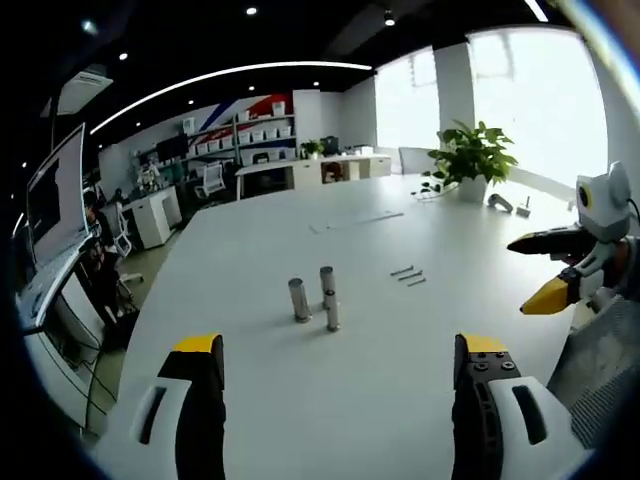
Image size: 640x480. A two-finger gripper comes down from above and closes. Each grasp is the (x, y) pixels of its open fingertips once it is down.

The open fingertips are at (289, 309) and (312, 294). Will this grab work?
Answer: Yes

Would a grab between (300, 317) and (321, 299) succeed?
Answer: No

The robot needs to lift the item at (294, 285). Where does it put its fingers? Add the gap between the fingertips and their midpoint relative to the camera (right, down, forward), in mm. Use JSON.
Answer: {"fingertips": [[284, 303], [313, 297]], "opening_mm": 41, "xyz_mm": [-46, 76, 275]}

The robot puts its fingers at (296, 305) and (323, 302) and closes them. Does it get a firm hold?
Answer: No

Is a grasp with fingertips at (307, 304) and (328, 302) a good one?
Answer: No

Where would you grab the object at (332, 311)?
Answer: [[316, 299], [343, 295]]

